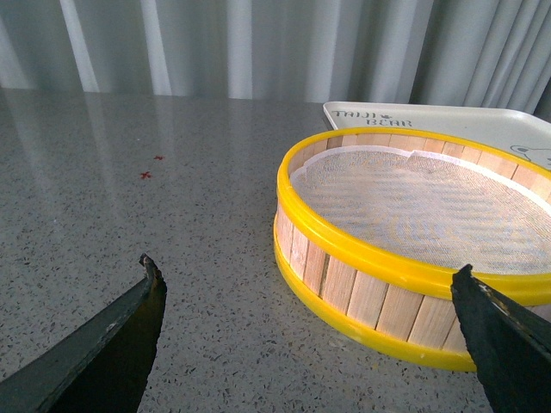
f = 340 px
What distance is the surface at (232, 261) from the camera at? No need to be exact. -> Close to 27 cm.
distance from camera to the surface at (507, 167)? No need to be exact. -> Approximately 31 cm.
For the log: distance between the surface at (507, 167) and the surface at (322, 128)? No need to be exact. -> About 30 cm.
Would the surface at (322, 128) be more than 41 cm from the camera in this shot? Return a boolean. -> True
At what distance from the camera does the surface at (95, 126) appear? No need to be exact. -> Looks like 51 cm.
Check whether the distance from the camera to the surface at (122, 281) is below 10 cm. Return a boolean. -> False
